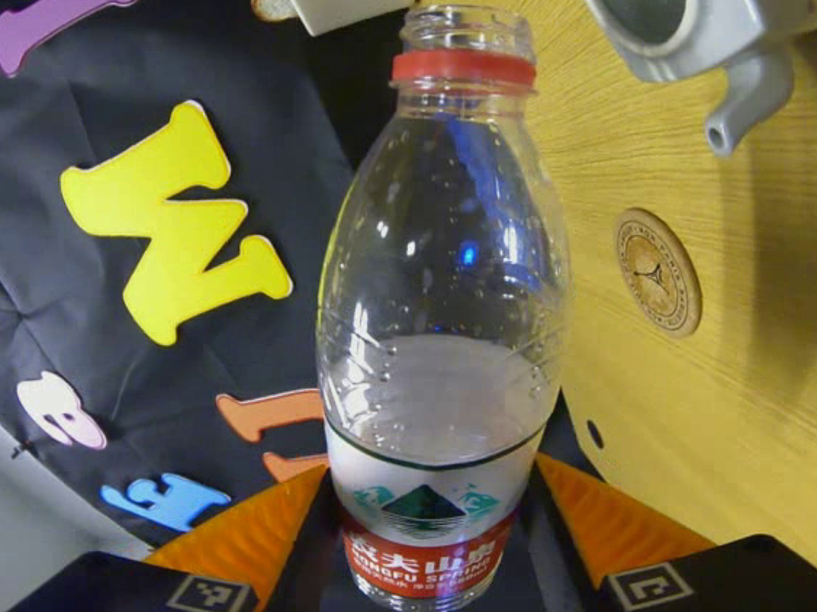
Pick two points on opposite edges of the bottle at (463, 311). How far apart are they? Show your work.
Actual size ≈ 5.4 cm
Opposite edges: (320, 300), (565, 319)
Apparent size = √((565 − 320)² + (319 − 300)²) = 246 px
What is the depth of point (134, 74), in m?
0.523
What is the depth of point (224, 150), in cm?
57.6
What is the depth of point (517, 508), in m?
0.123
